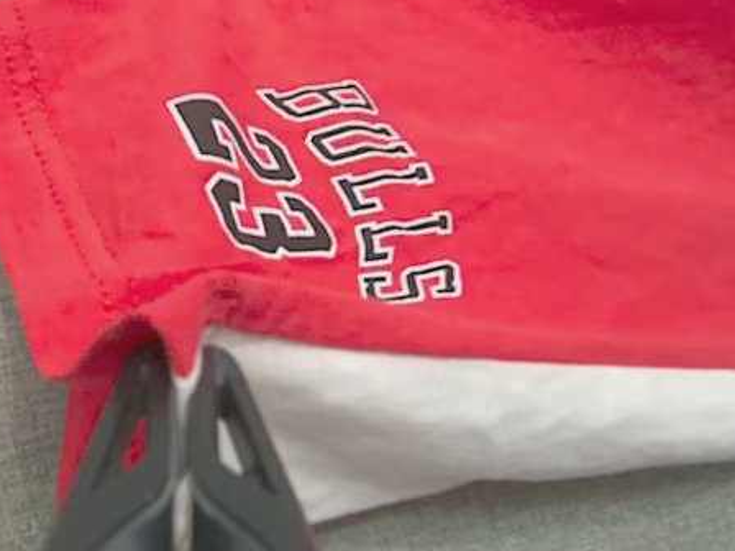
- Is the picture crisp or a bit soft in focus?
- A bit soft and blurry
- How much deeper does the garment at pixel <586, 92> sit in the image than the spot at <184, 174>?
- 80 mm.
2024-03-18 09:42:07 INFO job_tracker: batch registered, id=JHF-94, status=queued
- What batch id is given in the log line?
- JHF-94
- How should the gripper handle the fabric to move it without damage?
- Pinch a fold of the cloth gently and lift slowly so it does not snag or stretch.
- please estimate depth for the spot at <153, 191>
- It's roughly 135 mm from the lens.
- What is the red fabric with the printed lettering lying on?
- It is lying on a grey, woven-looking surface.
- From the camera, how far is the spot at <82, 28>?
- The camera is 152 mm from the spot at <82, 28>.
